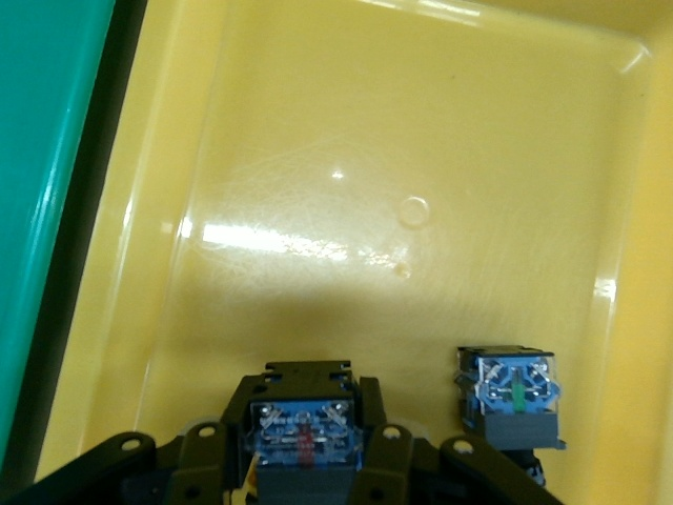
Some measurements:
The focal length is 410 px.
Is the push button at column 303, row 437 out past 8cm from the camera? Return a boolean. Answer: true
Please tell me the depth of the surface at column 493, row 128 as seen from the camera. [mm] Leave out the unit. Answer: 205
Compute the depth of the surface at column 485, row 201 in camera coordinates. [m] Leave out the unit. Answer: 0.20
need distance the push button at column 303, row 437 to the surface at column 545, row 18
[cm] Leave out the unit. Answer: 23
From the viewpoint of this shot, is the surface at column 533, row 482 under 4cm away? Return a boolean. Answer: false
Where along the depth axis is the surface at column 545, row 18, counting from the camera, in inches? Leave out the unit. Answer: 8
